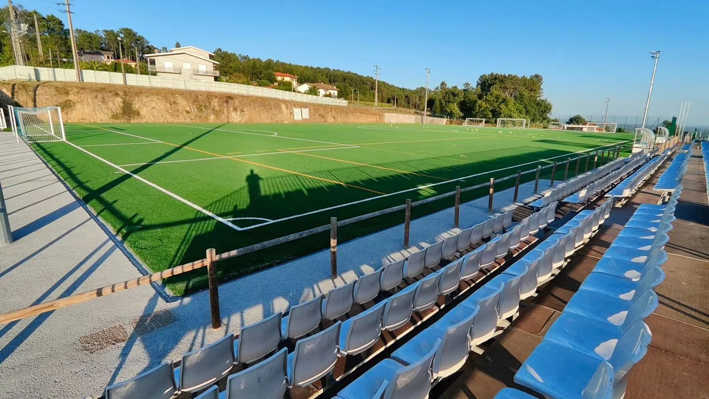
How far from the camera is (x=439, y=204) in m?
12.0

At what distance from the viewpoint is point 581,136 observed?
53062 mm

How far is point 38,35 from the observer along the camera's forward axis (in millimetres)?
66750

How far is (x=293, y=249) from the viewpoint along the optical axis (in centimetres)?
783

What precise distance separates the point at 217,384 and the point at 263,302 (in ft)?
5.97

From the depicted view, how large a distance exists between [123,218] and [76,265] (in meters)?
2.95

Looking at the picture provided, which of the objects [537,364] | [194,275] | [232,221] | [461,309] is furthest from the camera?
[232,221]

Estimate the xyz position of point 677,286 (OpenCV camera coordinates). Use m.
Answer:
(4.23, 1.15, 4.68)

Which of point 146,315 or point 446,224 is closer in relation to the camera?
point 146,315

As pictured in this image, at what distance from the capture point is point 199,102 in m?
53.0

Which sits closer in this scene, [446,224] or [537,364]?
[537,364]

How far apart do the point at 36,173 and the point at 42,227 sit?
27.8ft

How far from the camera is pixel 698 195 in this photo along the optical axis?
10.4 m

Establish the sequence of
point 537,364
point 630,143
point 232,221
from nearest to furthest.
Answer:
1. point 537,364
2. point 232,221
3. point 630,143

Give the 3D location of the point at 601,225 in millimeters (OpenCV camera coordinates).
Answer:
(6006, 629, 8688)

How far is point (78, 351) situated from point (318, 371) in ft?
10.4

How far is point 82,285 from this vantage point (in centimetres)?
594

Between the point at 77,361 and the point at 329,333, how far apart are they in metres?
3.21

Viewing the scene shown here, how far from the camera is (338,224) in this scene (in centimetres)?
646

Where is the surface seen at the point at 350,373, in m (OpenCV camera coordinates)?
(-0.05, 1.95, 4.01)

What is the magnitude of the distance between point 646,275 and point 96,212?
1198 centimetres

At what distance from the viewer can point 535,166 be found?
69.9 feet
